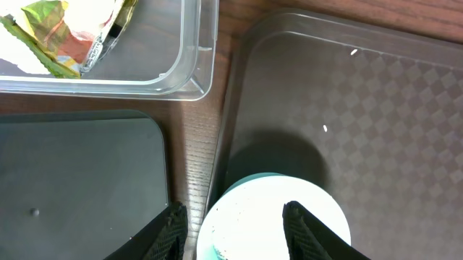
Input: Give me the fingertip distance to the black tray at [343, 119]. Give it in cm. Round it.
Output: 17 cm
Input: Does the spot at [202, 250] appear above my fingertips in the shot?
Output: no
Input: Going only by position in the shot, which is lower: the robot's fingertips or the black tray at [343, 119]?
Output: the robot's fingertips
